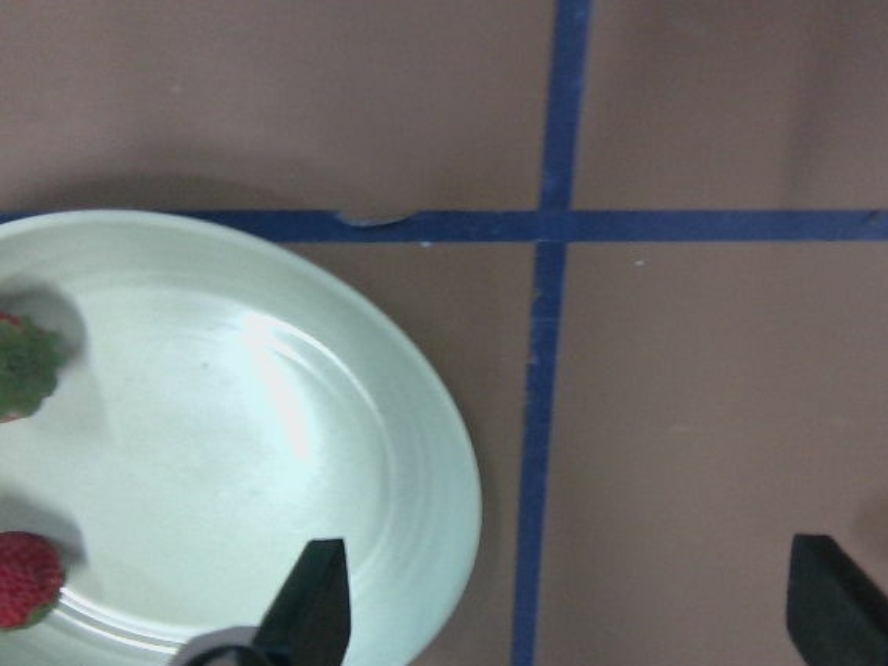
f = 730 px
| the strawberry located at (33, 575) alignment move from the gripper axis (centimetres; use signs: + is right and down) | [-17, 4] |
